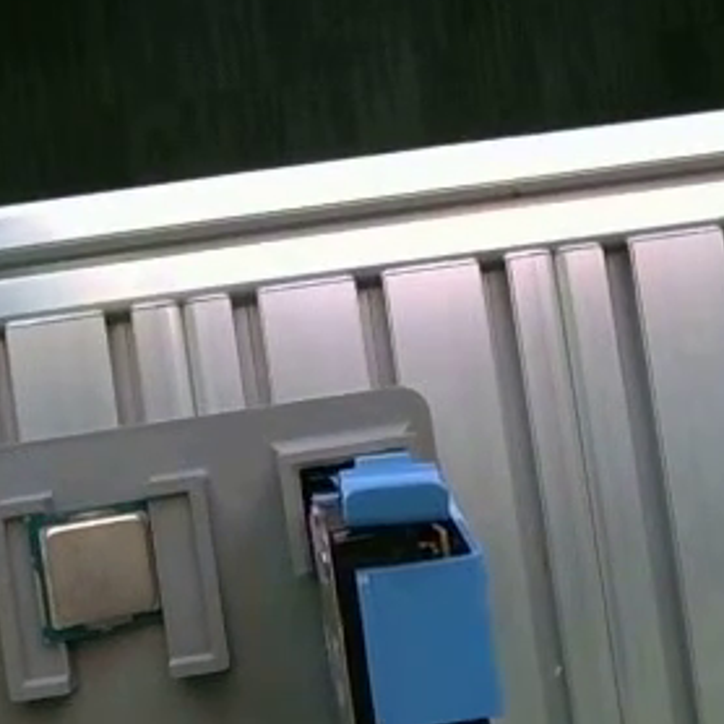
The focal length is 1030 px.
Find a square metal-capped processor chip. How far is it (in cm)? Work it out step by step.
Position in the image: (97, 576)
Edge pixels: (87, 516), (105, 629)
Apparent span = √((105 − 87)² + (629 − 516)²) = 114 px
Physical span ≈ 3.4 cm
Depth = focal length × physical span / apparent span = 1030 × 3.4 / 114 = 30.7 cm
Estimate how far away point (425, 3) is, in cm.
113.7
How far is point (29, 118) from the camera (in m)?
1.111
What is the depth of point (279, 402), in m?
0.320
